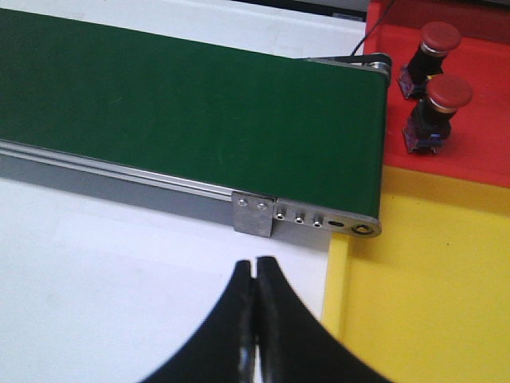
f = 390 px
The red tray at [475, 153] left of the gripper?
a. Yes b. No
b.
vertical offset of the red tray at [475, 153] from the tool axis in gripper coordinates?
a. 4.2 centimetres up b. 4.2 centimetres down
b.
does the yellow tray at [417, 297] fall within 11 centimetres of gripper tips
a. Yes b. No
b.
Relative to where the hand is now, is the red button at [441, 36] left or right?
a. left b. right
b.
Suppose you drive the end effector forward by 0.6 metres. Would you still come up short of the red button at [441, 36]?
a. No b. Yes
a.
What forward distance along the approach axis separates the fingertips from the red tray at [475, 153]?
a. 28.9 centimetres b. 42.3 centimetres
a.
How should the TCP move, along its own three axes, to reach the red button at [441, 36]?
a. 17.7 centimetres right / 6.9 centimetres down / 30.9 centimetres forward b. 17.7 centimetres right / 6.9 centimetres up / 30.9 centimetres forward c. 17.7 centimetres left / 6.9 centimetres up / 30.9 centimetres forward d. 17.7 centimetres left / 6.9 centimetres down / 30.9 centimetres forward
b.
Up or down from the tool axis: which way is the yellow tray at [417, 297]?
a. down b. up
a.
